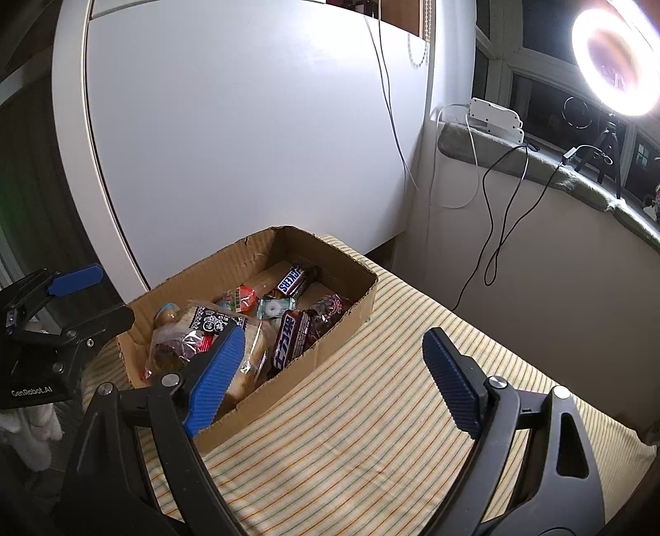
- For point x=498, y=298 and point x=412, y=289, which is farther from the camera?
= point x=498, y=298
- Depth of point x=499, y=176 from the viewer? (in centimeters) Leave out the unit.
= 42.5
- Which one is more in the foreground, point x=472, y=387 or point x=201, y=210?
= point x=472, y=387
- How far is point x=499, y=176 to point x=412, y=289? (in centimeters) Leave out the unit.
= 33.4
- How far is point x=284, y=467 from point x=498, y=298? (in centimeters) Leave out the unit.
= 58.7
